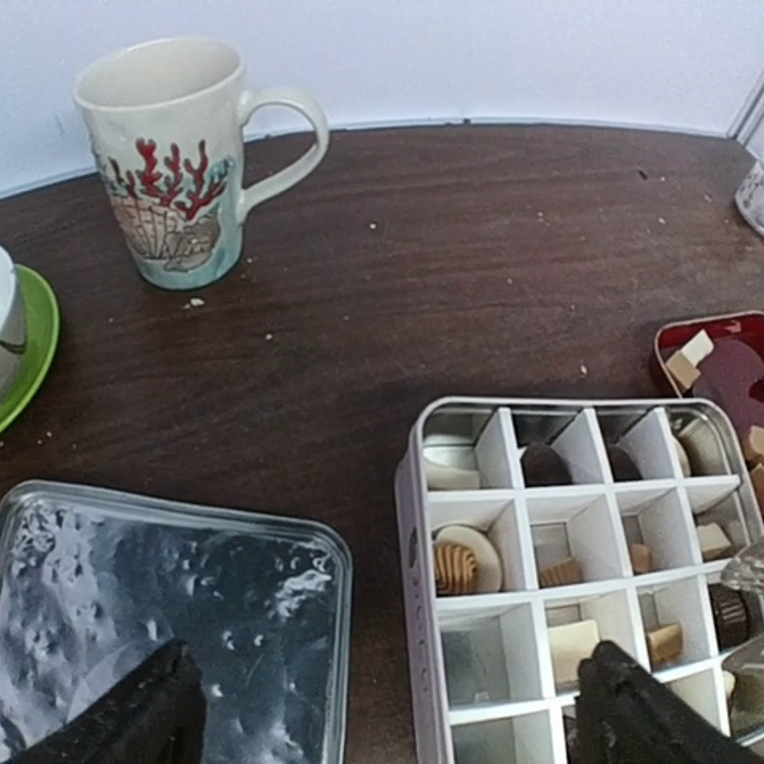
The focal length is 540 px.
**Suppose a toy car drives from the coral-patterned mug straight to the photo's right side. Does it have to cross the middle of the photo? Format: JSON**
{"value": "yes"}

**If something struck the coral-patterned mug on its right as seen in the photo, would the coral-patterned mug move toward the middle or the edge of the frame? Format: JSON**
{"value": "the edge"}

